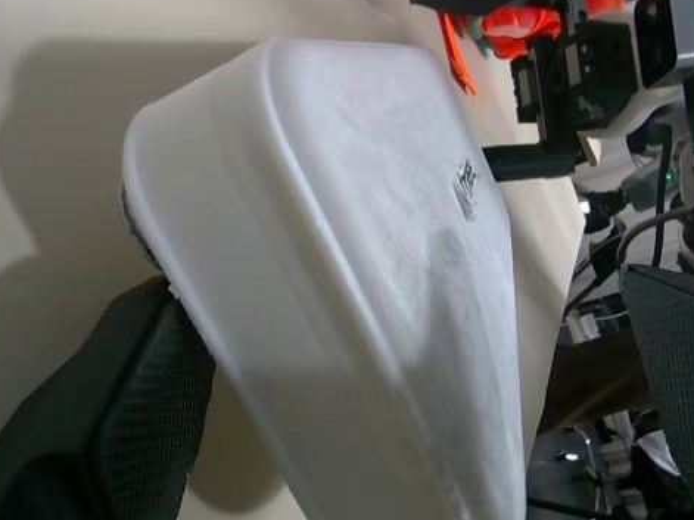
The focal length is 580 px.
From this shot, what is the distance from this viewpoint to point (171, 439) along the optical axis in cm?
7.8

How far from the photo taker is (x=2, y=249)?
8.7 cm

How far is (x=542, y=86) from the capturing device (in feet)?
0.918

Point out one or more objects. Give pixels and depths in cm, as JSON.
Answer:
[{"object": "box", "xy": [341, 313], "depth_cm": 7.2}]

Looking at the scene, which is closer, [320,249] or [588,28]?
[320,249]

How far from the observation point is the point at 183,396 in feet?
0.268

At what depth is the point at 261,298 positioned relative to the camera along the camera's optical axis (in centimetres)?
7.4

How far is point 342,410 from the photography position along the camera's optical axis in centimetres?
7.6

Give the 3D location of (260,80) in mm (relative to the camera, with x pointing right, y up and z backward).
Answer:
(-11, 22, -72)

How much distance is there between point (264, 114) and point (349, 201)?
0.050 ft

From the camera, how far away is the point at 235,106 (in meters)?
0.071

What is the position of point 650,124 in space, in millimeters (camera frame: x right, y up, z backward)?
(163, 73, -298)

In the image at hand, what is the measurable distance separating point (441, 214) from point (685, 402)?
0.050m

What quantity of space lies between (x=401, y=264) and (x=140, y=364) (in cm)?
3.5

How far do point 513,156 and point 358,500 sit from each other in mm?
224

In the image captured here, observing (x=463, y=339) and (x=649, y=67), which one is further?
(x=649, y=67)

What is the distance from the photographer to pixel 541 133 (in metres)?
0.286
